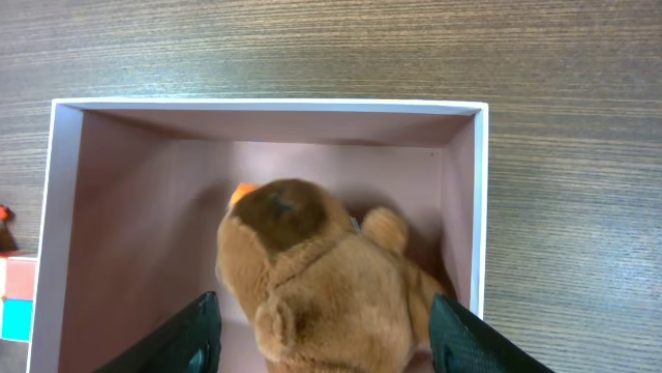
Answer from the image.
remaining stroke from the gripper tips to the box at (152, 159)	13.4 centimetres
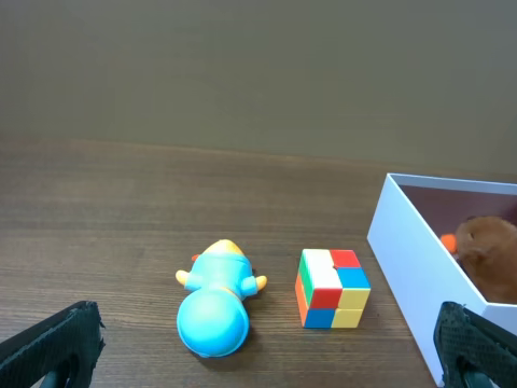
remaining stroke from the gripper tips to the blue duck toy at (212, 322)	11.1 centimetres
